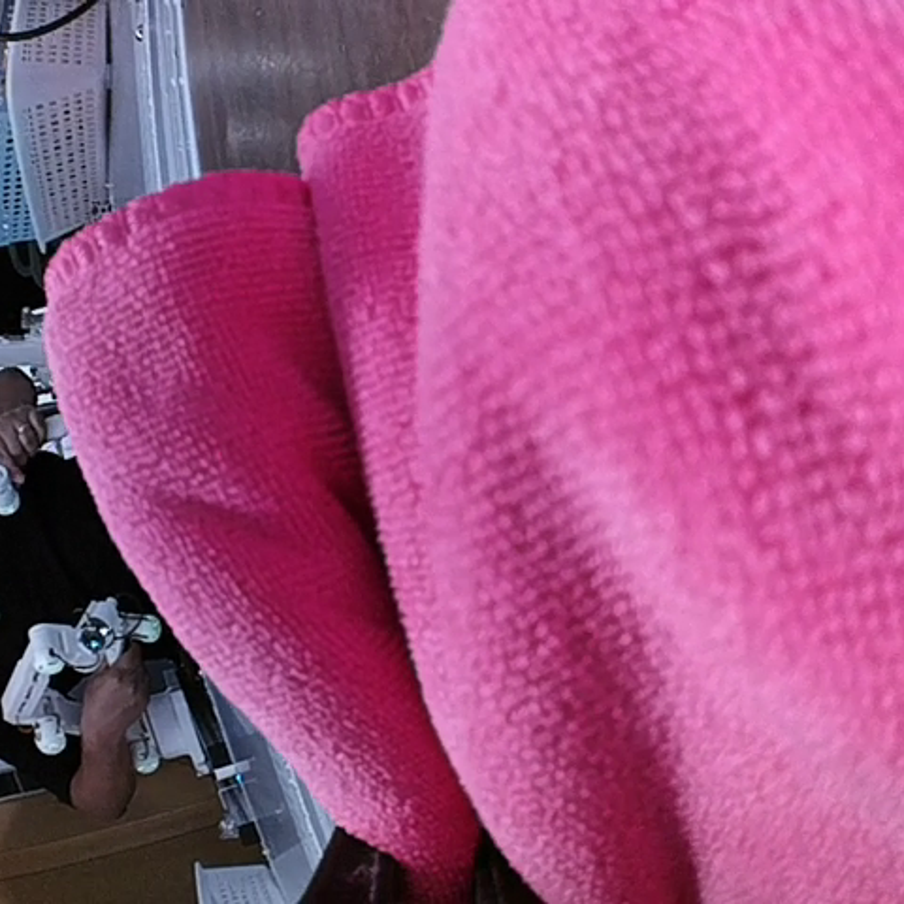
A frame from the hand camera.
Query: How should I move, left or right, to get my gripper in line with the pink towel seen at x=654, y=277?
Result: right
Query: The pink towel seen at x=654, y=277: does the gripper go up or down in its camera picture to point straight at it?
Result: up
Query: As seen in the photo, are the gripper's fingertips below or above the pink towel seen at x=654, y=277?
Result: below
